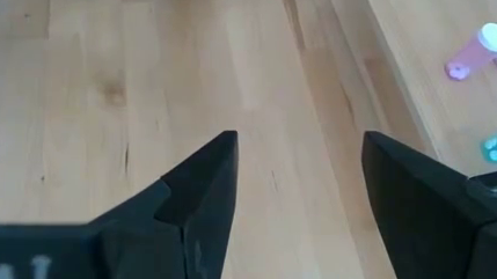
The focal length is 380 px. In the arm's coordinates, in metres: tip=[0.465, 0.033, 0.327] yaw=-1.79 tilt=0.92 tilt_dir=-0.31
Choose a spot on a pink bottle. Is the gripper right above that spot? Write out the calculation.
Pink bottle: pixel (488, 44)
Going straight down, the gripper lands at: (237, 270)
Gap right in the image: about 0.199 m
Gap up in the image: about 0.161 m
Image right, in the arm's axes = (cos(yaw), sin(yaw)) = (cos(-1.79), sin(-1.79)) = (-0.217, -0.976)
Image up, in the arm's axes = (-sin(yaw), cos(yaw)) = (0.976, -0.217)
Move = gap right * image right + gap up * image up = 0.199 * (-0.217, -0.976) + 0.161 * (0.976, -0.217) = (0.114, -0.229) m
Goal = tip + move = (0.465, 0.033) + (0.114, -0.229) = (0.579, -0.196) m
Distance to move = sqrt(0.114^2 + (-0.229)^2) = 0.256 m
Lined up (within 0.02 m)? 0.256 >= 0.02, so no
